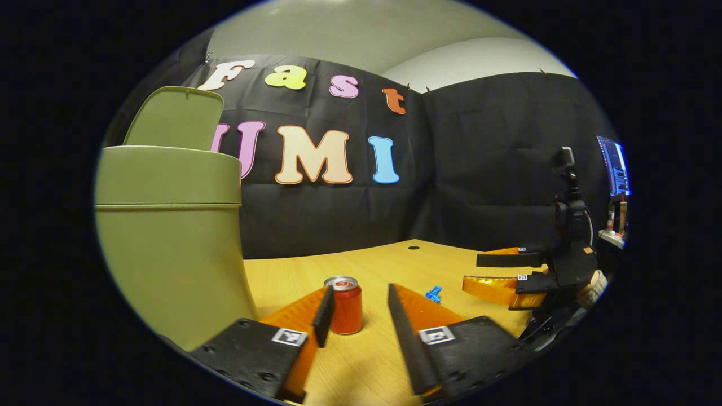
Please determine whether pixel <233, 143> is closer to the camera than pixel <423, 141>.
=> Yes
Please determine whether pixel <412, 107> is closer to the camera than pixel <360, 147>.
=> No
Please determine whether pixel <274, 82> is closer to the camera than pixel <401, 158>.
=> Yes
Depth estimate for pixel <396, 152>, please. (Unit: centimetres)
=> 93.7 centimetres
